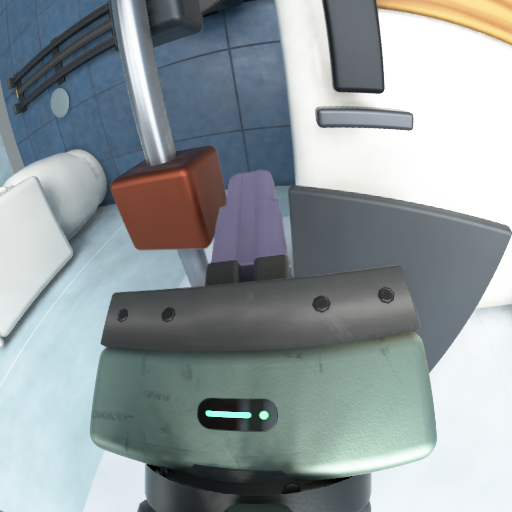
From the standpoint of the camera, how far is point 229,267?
0.081 m

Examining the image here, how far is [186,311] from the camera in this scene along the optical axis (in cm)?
6.9

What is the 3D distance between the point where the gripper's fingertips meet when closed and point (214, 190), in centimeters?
3.2

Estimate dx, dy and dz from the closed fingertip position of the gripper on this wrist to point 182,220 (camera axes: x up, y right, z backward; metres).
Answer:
(-0.010, -0.039, -0.001)

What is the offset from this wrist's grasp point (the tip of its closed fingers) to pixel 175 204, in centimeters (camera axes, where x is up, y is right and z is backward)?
(-0.2, -4.2, 0.5)

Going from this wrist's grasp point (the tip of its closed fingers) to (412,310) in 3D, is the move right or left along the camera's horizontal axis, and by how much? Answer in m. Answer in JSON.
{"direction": "right", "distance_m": 0.040}

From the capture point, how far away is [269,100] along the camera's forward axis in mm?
871

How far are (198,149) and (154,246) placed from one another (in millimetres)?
64

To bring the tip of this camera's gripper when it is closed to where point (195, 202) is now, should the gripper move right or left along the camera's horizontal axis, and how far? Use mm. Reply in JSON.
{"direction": "left", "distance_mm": 31}

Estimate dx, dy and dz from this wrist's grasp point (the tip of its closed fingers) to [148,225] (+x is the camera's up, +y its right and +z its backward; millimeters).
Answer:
(-11, -62, -6)

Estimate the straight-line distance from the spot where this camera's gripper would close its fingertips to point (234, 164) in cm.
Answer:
101.9

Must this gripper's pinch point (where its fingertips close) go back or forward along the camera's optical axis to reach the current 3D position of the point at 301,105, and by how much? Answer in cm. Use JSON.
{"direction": "forward", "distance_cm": 4.7}

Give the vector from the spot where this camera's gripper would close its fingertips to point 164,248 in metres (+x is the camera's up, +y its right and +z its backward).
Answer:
(-0.024, -0.055, -0.016)

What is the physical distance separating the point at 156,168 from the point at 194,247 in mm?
49

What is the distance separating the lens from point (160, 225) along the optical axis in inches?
5.24

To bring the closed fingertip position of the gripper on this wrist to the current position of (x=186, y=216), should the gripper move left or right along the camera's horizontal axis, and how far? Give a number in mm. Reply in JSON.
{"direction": "left", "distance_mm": 37}

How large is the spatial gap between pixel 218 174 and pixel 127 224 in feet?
0.210

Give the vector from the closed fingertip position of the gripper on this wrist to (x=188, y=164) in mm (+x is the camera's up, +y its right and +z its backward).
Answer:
(16, -34, 12)

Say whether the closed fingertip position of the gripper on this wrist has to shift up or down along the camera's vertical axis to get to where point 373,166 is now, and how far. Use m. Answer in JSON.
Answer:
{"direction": "up", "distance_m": 0.045}

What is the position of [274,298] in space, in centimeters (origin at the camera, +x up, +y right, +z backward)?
(-1.1, 0.5, -6.6)
